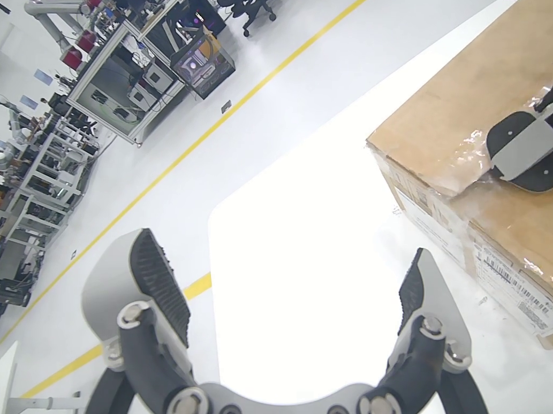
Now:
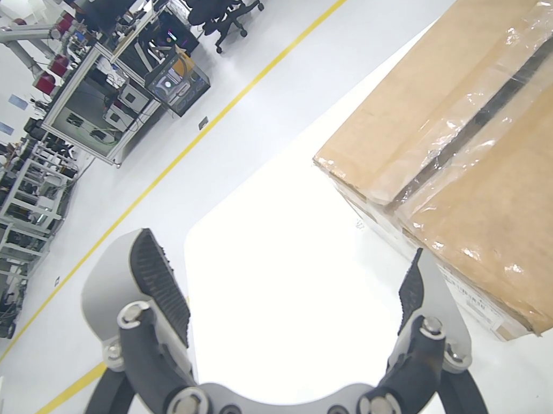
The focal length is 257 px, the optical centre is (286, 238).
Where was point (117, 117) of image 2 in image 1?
[141, 96]
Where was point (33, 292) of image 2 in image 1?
[49, 263]
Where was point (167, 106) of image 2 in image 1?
[190, 88]
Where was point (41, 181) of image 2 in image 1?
[63, 156]
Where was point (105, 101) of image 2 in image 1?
[129, 79]
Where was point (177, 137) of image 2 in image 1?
[200, 119]
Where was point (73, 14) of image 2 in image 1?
out of view
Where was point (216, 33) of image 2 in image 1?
[244, 16]
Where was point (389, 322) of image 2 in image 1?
hidden
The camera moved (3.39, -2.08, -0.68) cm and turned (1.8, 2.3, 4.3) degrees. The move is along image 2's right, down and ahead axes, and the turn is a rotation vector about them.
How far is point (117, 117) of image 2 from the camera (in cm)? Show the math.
Match in image 1: (141, 96)
Lens distortion: too large to triangulate
Depth by eye ≈ 286.9 cm
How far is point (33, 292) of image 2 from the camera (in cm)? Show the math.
Match in image 1: (49, 263)
Lens distortion: too large to triangulate
Depth by eye ≈ 362.3 cm
